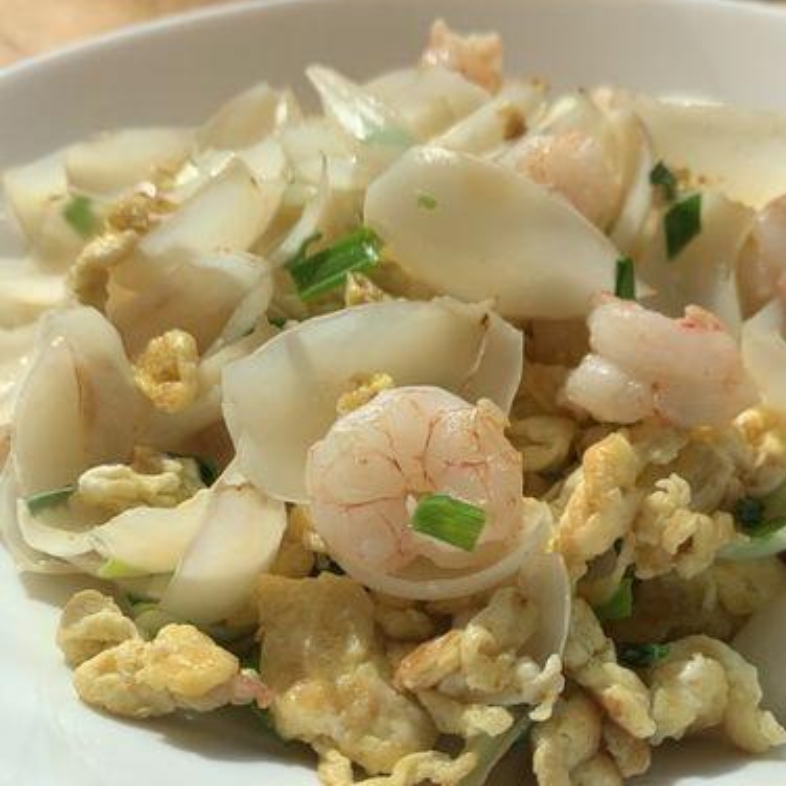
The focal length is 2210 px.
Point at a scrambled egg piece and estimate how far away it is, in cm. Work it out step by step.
Position in the image: (335, 672)
Edge pixels: (272, 575), (394, 766)
Size in the image = √((394 - 272)² + (766 - 575)²) = 227 px
Real size ≈ 3.1 cm
Distance from the camera = focal length × real size / size in the image = 2210 × 3.1 / 227 = 30.2 cm
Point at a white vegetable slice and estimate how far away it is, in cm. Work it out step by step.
Position in the image: (352, 356)
Edge pixels: (226, 423), (504, 322)
Size in the image = √((504 - 226)² + (423 - 322)²) = 296 px
Real size ≈ 4.4 cm
Distance from the camera = focal length × real size / size in the image = 2210 × 4.4 / 296 = 32.9 cm
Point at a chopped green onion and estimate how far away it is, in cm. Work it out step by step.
Position in the image: (333, 264)
Edge pixels: (295, 283), (379, 239)
Size in the image = √((379 - 295)² + (283 - 239)²) = 95 px
Real size ≈ 1.5 cm
Distance from the camera = focal length × real size / size in the image = 2210 × 1.5 / 95 = 34.9 cm
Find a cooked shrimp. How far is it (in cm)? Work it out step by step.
Position in the image: (410, 471)
Edge pixels: (310, 498), (519, 456)
Size in the image = √((519 - 310)² + (498 - 456)²) = 213 px
Real size ≈ 3.0 cm
Distance from the camera = focal length × real size / size in the image = 2210 × 3.0 / 213 = 31.1 cm
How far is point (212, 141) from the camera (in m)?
0.399
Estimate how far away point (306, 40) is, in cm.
45.8
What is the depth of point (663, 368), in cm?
32.8
